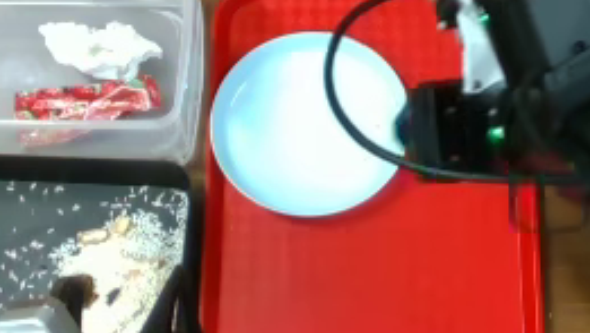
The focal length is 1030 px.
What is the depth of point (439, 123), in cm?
66.3
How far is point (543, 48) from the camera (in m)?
0.553
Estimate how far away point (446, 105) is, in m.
0.664
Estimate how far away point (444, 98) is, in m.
0.663
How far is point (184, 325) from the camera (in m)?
0.727
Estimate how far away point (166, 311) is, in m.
0.692
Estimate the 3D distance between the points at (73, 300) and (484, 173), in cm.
32.5
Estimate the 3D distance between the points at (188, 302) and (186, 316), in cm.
1.0
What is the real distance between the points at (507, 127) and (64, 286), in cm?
35.6
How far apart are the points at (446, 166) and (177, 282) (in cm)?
20.8
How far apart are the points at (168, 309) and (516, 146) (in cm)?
25.7
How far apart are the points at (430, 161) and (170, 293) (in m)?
0.201
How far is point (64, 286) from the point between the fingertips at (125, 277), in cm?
4.9
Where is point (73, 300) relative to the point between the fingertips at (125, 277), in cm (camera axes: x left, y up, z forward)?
4.3, -1.7, 1.7
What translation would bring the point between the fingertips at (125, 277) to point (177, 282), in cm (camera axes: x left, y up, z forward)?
-4.5, -0.2, -3.3
